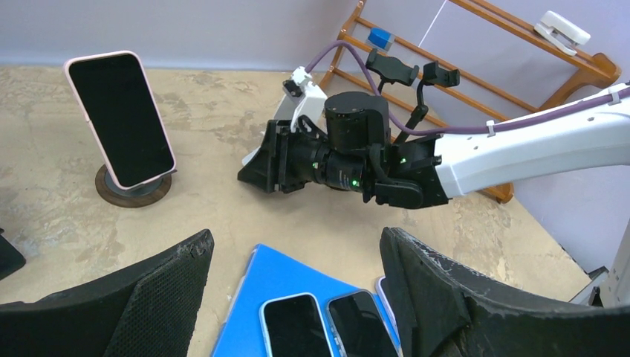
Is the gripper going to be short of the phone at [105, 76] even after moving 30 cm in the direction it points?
No
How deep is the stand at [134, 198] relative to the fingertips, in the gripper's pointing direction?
7.3 in
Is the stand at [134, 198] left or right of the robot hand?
Left
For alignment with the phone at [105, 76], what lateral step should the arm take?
Left by 8.7 in
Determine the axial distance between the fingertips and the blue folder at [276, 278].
4.1 in
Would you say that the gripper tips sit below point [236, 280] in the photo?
No
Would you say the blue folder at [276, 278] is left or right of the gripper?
Left
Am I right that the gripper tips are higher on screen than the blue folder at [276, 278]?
Yes
